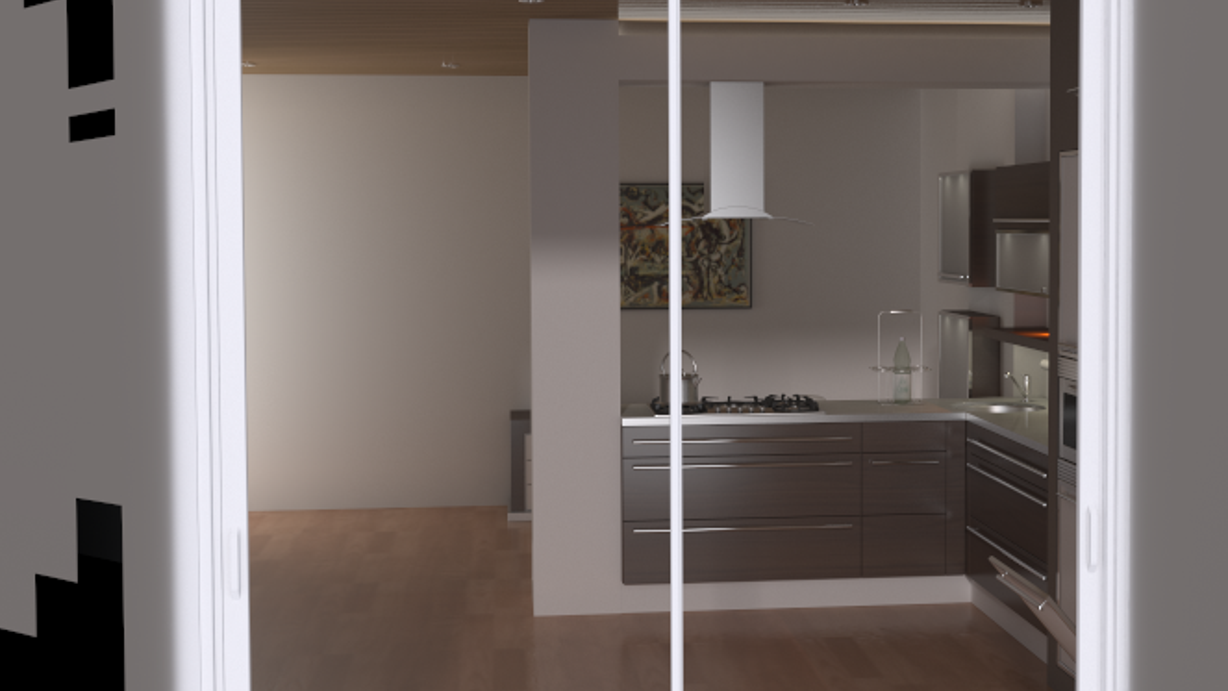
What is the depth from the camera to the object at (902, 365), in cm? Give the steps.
Opposite edges: (903, 337), (901, 402)
True size parallel to the image plane ≈ 31.2 cm
Size in the image = √((903 - 901)² + (402 - 337)²) = 65 px
Focal length ≈ 1640 px
Depth = focal length × true size / size in the image = 1640 × 31.2 / 65 = 787.2 cm
